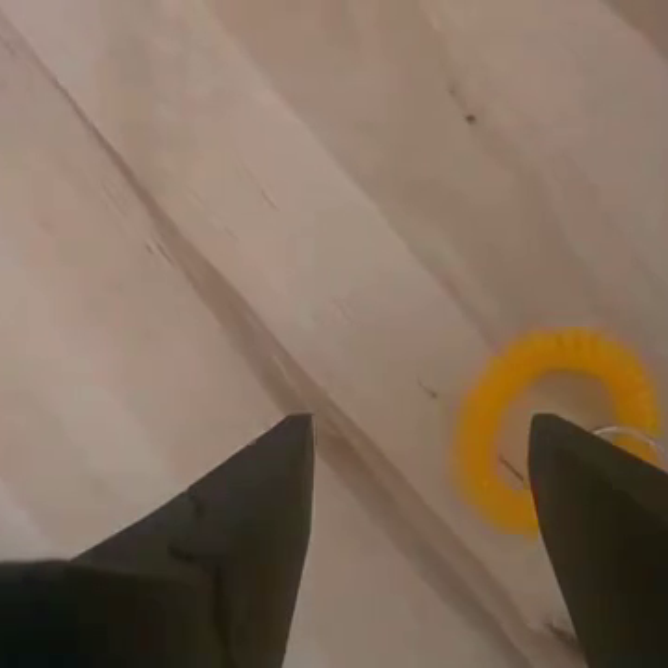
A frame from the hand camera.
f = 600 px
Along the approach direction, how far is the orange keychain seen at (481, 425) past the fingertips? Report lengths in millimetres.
53
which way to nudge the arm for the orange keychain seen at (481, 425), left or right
right
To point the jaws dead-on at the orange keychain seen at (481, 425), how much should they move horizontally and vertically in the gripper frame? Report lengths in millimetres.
right 20, then down 26
